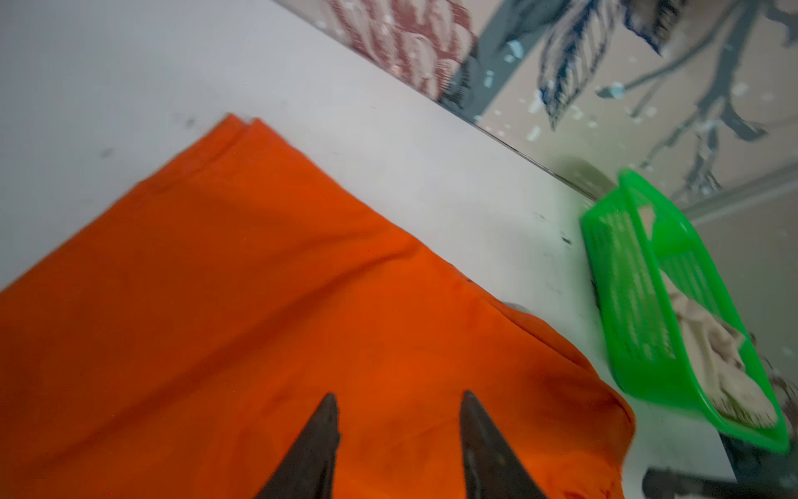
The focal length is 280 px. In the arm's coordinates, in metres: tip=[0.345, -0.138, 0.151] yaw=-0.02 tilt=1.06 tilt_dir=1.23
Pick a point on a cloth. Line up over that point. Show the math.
Cloth: at (239, 295)
Going straight down, the gripper lands at: (301, 410)
Gap right in the image: about -0.055 m
Gap up in the image: about 0.069 m
Image right, in the arm's axes = (cos(yaw), sin(yaw)) = (cos(-0.02), sin(-0.02)) = (1.000, -0.020)
Image up, in the arm's axes = (-sin(yaw), cos(yaw)) = (0.020, 1.000)
Move = gap right * image right + gap up * image up = -0.055 * (1.000, -0.020) + 0.069 * (0.020, 1.000) = (-0.054, 0.070) m
Goal = tip + move = (0.345, -0.138) + (-0.054, 0.070) = (0.291, -0.068) m
Length of the move = sqrt((-0.054)^2 + 0.070^2) = 0.088 m
Lined up already (within 0.02 m)? 0.088 >= 0.02, so no
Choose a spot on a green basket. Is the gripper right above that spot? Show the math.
Green basket: at (649, 362)
Going straight down, the gripper lands at: (301, 410)
Gap right in the image: about 0.419 m
Gap up in the image: about 0.046 m
Image right, in the arm's axes = (cos(yaw), sin(yaw)) = (cos(-0.02), sin(-0.02)) = (1.000, -0.020)
Image up, in the arm's axes = (-sin(yaw), cos(yaw)) = (0.020, 1.000)
Move = gap right * image right + gap up * image up = 0.419 * (1.000, -0.020) + 0.046 * (0.020, 1.000) = (0.420, 0.038) m
Goal = tip + move = (0.345, -0.138) + (0.420, 0.038) = (0.765, -0.100) m
Length of the move = sqrt(0.420^2 + 0.038^2) = 0.422 m
Lined up (within 0.02 m)? 0.422 >= 0.02, so no
